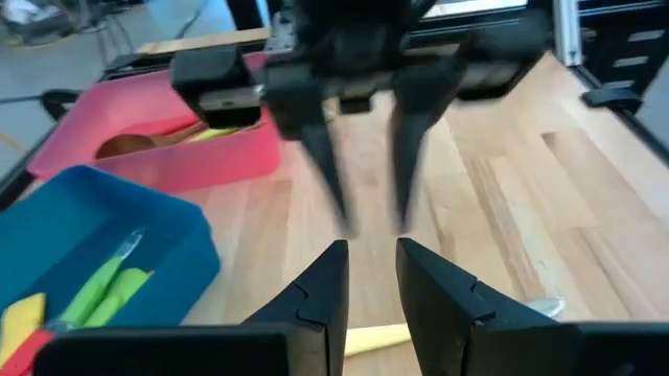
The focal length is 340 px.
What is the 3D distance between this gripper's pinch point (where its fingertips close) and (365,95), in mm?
101

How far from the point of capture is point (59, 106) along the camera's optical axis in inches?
21.23

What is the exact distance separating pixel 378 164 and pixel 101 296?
28.7 centimetres

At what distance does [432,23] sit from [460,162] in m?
0.34

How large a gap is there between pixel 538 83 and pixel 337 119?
0.904 feet

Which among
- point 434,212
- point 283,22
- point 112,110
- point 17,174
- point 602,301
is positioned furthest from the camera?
point 283,22

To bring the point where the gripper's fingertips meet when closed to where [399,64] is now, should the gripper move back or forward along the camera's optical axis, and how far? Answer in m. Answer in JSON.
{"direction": "forward", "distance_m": 0.057}

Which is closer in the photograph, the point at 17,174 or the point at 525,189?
the point at 525,189

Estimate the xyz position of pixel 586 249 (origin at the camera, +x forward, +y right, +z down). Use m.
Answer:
(0.277, 0.206, 0.047)

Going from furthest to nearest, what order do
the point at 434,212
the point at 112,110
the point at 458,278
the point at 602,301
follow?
the point at 112,110, the point at 434,212, the point at 602,301, the point at 458,278

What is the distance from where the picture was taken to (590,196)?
31.1 centimetres

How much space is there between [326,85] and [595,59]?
63.1 centimetres

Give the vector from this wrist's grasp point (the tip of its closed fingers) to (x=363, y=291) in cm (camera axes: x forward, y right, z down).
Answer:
(16.8, 1.1, 6.3)

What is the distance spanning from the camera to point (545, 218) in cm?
30.1

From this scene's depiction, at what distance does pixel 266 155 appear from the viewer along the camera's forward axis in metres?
0.37

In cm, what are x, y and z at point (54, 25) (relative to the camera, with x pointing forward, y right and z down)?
(348.0, -293.1, -172.5)

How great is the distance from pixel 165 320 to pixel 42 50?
4298mm

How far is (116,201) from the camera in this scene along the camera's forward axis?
34.9 centimetres

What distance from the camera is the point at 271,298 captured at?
285 mm

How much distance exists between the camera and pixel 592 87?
1.407ft

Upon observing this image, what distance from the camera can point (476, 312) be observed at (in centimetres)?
6.1

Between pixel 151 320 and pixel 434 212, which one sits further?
pixel 434 212

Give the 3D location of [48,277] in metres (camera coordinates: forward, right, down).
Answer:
(0.323, -0.279, 0.083)

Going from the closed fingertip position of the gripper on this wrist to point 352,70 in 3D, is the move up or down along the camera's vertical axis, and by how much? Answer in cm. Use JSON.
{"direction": "up", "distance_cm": 7.9}

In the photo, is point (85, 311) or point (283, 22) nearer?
point (85, 311)

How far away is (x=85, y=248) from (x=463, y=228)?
376 mm

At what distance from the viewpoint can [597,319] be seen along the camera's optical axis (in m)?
0.24
